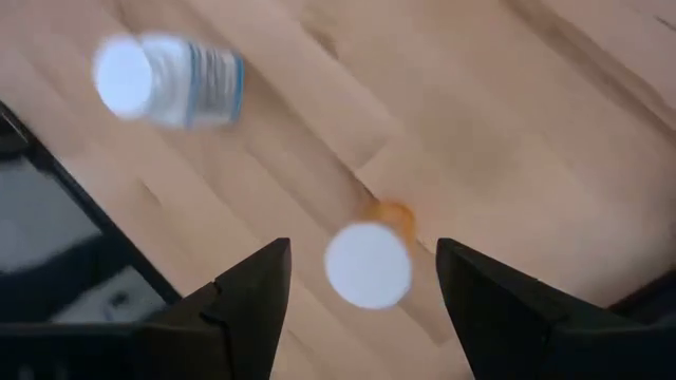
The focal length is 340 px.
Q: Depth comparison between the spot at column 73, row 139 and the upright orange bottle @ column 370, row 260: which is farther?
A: The spot at column 73, row 139
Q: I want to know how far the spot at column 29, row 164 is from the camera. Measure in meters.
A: Approximately 0.324m
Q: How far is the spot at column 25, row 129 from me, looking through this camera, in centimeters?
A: Approximately 31.8cm
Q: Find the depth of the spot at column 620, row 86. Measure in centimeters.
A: Approximately 17.8cm
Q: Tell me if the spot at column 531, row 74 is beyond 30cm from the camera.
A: No
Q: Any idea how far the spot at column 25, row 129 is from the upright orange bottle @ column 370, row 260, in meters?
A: Approximately 0.352m
